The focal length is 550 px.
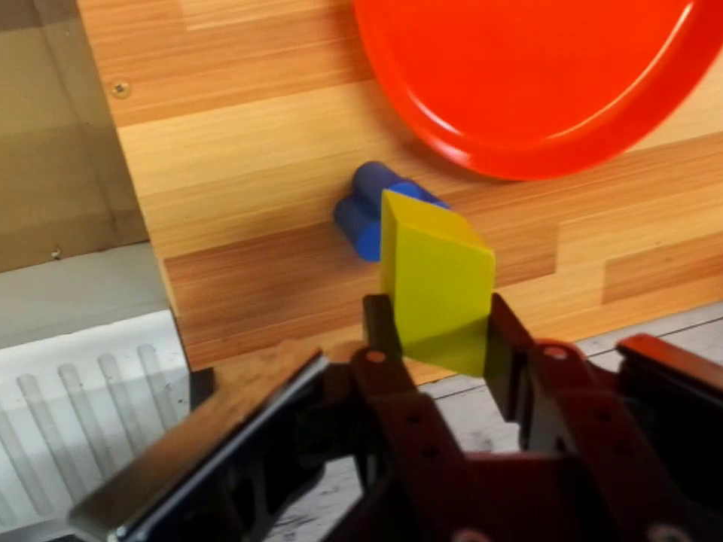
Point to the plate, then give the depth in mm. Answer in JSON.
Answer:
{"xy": [542, 75], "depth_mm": 254}

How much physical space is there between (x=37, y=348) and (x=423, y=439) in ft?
0.775

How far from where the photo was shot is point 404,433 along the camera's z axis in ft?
0.307

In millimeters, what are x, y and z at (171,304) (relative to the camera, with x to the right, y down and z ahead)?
(-89, 16, 257)

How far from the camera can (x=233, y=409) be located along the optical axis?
0.342 ft

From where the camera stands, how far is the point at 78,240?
0.327 metres

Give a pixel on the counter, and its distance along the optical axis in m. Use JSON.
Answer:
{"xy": [256, 173], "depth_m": 0.239}

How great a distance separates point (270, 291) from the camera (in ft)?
0.868

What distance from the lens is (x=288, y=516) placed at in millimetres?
249

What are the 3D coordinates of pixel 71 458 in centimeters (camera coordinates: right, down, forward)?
(-15.5, 10.0, 29.1)

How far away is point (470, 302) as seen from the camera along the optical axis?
0.523 ft

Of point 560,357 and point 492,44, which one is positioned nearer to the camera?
point 560,357

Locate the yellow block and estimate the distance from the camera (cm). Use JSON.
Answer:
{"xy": [443, 293], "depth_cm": 15.9}

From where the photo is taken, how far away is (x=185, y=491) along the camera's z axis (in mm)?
84

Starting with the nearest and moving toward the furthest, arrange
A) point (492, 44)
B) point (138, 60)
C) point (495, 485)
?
point (495, 485)
point (138, 60)
point (492, 44)

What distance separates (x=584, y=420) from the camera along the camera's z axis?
3.92 inches

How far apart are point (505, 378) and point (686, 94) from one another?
0.199 m

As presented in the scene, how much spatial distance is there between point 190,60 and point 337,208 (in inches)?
3.36

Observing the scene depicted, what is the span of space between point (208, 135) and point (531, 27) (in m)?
0.147

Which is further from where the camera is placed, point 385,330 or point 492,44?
point 492,44
